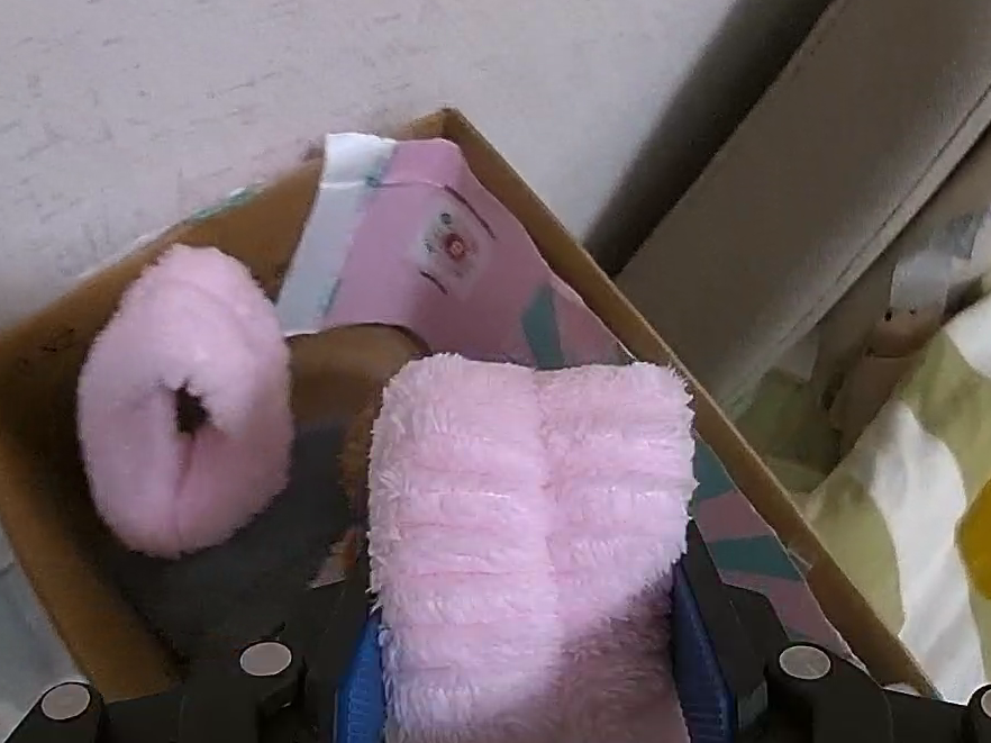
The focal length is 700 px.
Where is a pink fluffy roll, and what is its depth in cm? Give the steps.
Location: (526, 503)
Edges: (372, 572), (670, 580)
Apparent size = √((670 − 372)² + (580 − 572)²) = 298 px
Real size ≈ 4.5 cm
Depth = focal length × real size / apparent size = 700 × 4.5 / 298 = 10.6 cm
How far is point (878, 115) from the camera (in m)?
0.319
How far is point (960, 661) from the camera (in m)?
0.414
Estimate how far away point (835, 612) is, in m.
0.187
